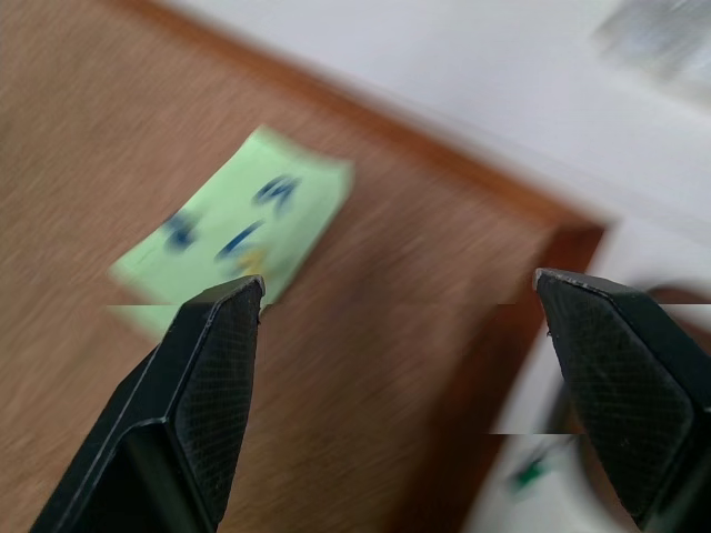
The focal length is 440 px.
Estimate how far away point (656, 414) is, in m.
0.063
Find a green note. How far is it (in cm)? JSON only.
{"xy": [258, 217], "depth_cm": 16.3}
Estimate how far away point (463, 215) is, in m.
0.167
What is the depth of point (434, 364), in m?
0.137
